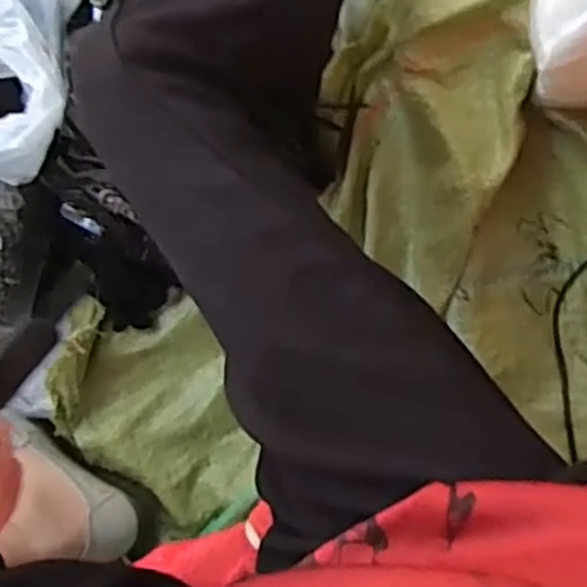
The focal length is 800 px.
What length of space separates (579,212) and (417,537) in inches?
15.21

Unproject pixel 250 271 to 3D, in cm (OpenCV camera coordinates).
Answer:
(-2.3, -1.2, 43.0)

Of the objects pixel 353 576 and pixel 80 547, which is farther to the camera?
pixel 80 547

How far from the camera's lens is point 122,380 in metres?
0.737

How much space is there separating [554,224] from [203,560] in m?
0.399

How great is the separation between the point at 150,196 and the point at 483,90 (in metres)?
0.341

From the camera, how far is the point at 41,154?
650 mm

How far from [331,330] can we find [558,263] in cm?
34.2

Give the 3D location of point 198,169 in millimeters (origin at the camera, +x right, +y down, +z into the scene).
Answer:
(-51, -66, 420)

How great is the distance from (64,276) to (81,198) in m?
0.118

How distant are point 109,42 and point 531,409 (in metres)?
0.470

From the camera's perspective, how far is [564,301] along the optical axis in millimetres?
700

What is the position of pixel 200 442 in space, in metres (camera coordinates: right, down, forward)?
(-0.086, 0.137, 0.743)

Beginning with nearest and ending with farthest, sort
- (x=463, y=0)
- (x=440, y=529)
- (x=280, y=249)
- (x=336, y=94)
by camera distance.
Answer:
(x=440, y=529) → (x=280, y=249) → (x=463, y=0) → (x=336, y=94)

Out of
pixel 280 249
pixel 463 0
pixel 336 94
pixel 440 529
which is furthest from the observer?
pixel 336 94

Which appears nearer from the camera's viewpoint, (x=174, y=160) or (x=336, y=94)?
(x=174, y=160)

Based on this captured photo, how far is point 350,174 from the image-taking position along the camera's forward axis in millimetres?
693

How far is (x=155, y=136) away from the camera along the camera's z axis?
424mm

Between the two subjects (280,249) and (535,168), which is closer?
(280,249)

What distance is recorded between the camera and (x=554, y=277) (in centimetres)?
69.8

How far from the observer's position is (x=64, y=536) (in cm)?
65.3

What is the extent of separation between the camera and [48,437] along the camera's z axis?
2.420 ft

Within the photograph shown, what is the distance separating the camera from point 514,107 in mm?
638
